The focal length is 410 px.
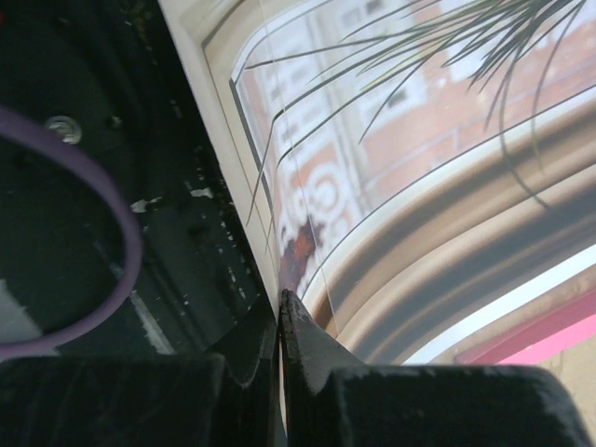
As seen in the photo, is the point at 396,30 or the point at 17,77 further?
the point at 396,30

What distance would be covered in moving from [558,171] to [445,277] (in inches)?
3.80

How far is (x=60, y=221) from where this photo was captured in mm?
183

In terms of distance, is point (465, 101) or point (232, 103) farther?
point (465, 101)

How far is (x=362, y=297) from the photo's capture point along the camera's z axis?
25.4cm

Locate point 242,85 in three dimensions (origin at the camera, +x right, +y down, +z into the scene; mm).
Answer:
(-26, -63, 186)

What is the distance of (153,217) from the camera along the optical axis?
0.648 ft

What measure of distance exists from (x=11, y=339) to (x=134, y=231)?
3.26 inches

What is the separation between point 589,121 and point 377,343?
0.622 feet

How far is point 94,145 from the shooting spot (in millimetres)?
176

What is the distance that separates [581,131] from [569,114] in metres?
0.02

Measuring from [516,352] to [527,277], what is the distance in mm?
54

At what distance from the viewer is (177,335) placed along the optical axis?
0.733 feet

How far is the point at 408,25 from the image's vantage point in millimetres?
198

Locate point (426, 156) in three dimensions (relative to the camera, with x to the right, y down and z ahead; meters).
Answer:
(0.072, -0.037, 0.230)

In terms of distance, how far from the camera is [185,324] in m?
0.22

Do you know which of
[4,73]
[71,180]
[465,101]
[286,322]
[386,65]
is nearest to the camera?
[286,322]

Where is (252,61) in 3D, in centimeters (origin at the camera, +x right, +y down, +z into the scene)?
(-2.1, -7.3, 18.4)

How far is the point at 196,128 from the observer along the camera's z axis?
189mm

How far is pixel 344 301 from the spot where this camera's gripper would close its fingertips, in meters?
0.11

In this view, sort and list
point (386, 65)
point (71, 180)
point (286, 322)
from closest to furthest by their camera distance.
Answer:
point (286, 322) → point (71, 180) → point (386, 65)

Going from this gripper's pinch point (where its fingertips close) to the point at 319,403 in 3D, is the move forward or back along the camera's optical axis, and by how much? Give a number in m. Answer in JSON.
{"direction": "back", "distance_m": 0.106}

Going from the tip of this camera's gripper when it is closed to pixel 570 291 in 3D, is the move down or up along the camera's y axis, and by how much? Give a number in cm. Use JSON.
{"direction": "down", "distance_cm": 2.3}

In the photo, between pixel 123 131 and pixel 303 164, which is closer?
pixel 123 131

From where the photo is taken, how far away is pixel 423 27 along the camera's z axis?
201 millimetres

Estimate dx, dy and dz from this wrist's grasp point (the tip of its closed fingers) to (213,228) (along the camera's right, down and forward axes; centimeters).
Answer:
(-3.8, -2.6, 6.2)

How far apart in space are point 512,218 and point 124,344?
0.25 m
